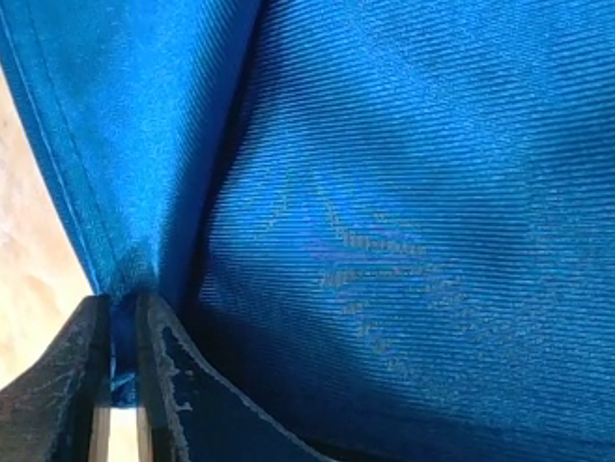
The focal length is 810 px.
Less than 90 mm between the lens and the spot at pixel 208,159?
Nope.
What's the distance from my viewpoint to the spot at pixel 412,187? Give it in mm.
102
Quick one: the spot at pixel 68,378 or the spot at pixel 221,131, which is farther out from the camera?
spot at pixel 221,131
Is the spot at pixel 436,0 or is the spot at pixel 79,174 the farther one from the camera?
spot at pixel 79,174
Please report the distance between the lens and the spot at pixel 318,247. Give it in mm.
116
